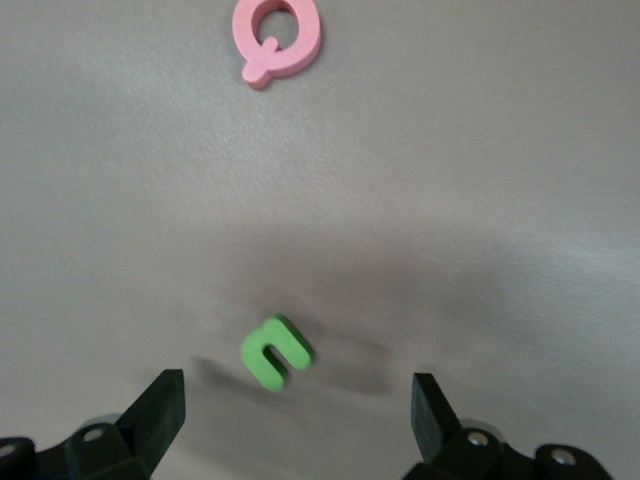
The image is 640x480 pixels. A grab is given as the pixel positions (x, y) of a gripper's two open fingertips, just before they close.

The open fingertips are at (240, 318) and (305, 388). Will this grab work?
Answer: Yes

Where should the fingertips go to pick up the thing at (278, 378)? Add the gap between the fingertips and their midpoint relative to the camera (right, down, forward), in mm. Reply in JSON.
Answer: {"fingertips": [[234, 383], [318, 316]], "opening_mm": 46, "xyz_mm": [-19, 44, 160]}

